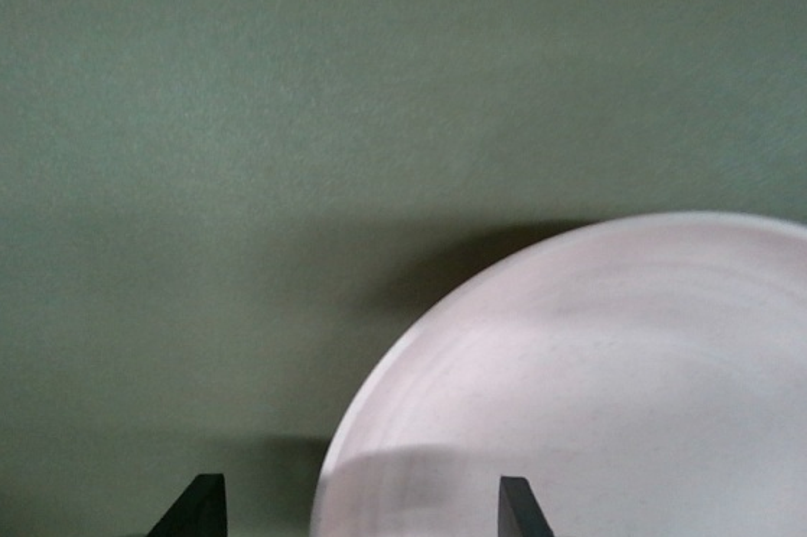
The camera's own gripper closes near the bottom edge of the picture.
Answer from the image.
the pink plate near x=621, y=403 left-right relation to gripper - right
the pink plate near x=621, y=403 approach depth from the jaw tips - 12 mm
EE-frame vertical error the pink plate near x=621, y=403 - up: 31 mm
